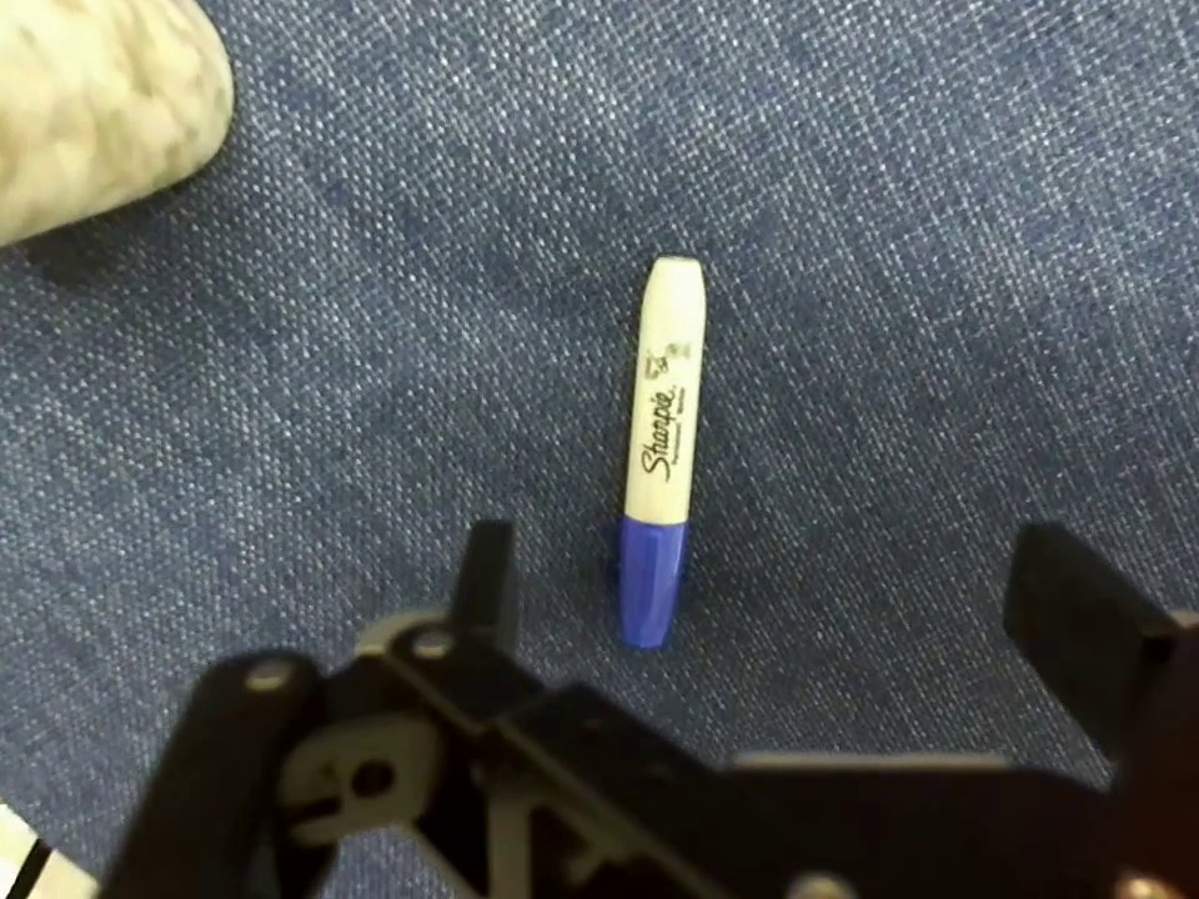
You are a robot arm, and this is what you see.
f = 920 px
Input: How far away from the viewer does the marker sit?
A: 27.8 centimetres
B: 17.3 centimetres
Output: A: 27.8 centimetres
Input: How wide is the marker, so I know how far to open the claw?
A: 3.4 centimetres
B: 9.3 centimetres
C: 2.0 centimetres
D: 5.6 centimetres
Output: C: 2.0 centimetres
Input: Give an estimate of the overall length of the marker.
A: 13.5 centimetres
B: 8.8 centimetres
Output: A: 13.5 centimetres
